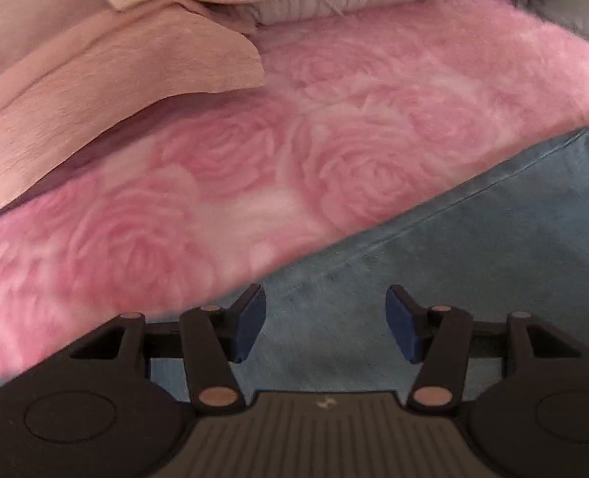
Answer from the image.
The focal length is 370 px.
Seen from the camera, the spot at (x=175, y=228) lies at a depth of 0.267 m.
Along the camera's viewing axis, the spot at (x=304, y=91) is 0.349 m out.
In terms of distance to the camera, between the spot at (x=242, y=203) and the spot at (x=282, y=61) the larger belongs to the spot at (x=282, y=61).
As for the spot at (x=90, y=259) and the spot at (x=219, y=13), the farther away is the spot at (x=219, y=13).
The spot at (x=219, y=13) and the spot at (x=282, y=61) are 0.100 m apart.
